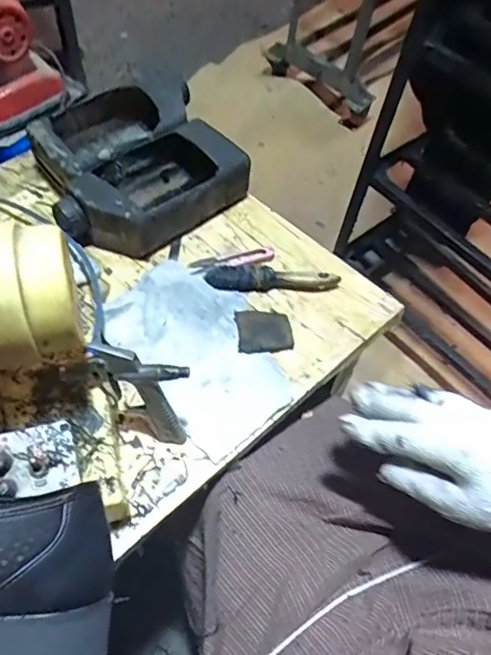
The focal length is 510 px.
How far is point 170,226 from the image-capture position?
604 mm

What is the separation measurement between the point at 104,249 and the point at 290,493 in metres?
0.358

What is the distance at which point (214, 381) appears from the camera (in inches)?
20.30

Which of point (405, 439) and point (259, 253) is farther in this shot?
point (259, 253)

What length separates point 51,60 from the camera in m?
1.045

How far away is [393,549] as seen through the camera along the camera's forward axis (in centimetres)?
45.0

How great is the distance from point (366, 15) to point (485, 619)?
163.2 cm

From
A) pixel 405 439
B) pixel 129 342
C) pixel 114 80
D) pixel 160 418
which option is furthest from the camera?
pixel 114 80

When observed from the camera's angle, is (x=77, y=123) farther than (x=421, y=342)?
No

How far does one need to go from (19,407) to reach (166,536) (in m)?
0.463

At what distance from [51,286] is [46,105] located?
79.9cm

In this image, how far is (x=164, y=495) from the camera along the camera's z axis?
0.448 m

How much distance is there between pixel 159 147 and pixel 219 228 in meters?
0.135

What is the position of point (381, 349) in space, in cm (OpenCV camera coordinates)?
(30.8, 5.4, 117.6)

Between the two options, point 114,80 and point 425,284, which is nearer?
point 425,284

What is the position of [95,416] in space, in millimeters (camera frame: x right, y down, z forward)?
(-129, 77, 426)

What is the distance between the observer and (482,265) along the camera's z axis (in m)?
0.943

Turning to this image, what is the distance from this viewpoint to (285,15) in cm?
176.7

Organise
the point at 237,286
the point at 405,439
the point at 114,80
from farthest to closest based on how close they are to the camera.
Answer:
the point at 114,80
the point at 237,286
the point at 405,439

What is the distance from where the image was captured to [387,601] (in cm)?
41.1

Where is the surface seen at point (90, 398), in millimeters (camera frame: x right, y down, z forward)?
(-136, 62, 436)

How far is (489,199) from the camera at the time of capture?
1.117 m

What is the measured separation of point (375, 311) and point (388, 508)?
0.742ft
